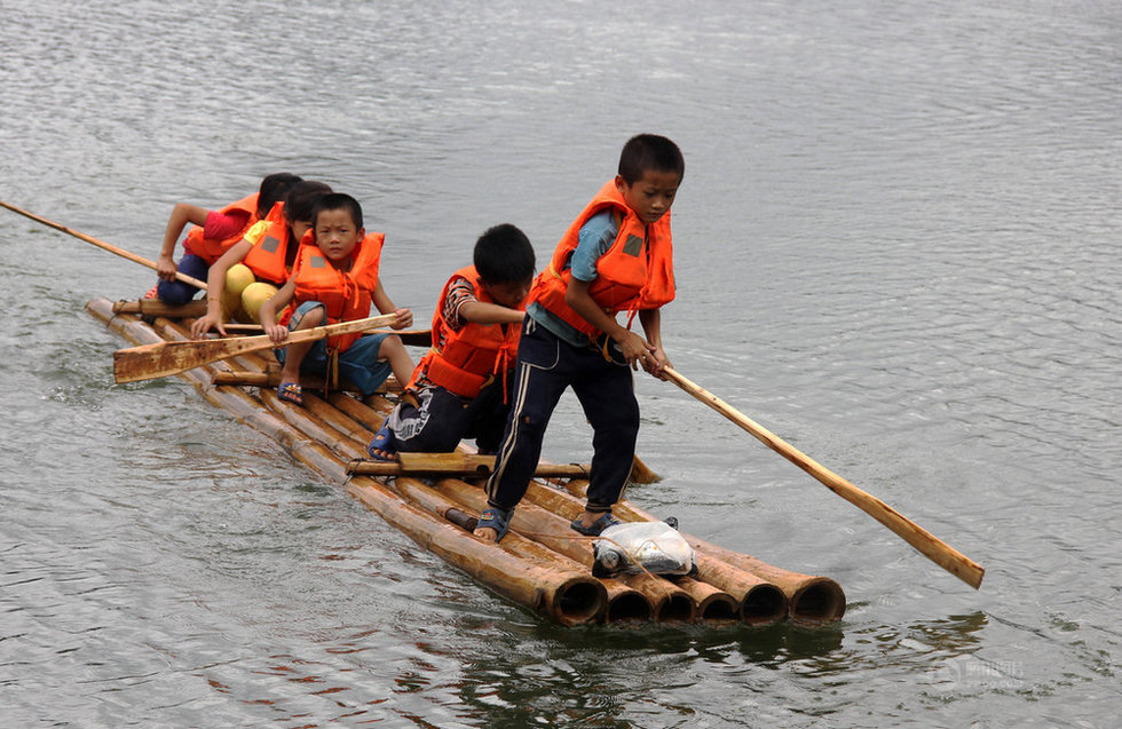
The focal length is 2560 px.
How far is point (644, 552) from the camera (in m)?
9.453
